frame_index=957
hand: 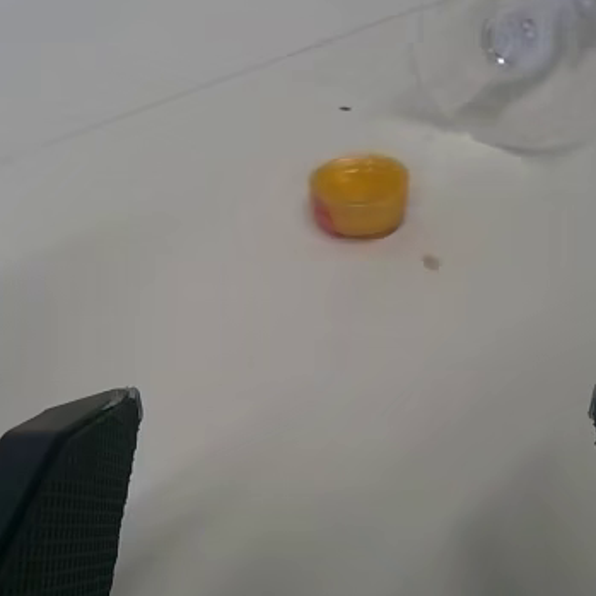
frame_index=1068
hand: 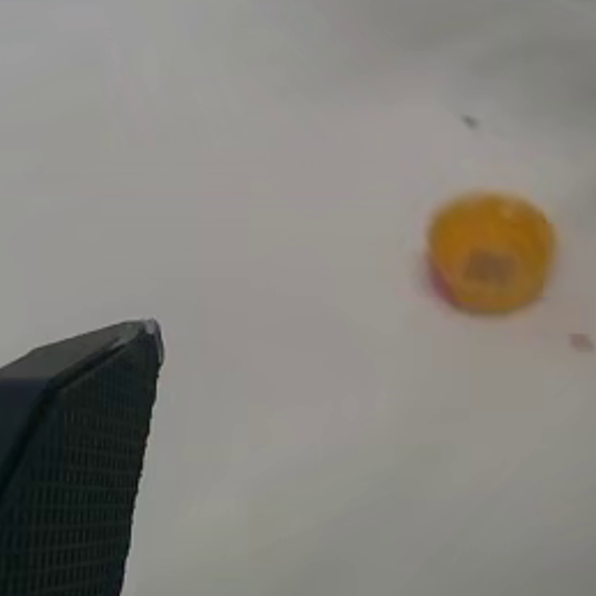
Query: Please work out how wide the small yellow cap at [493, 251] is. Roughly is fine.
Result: around 3 cm
